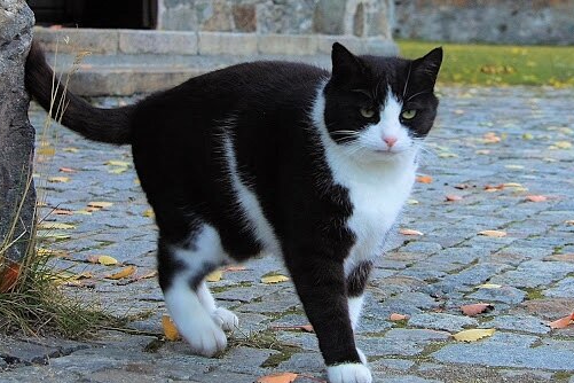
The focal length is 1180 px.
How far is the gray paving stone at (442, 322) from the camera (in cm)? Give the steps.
Endpoints: (411, 316), (476, 325)
Physical span ≈ 22.4 cm
Apparent span = √((476 - 411)² + (325 - 316)²) = 66 px
Depth = focal length · physical span / apparent span = 1180 · 22.4 / 66 = 400.5 cm
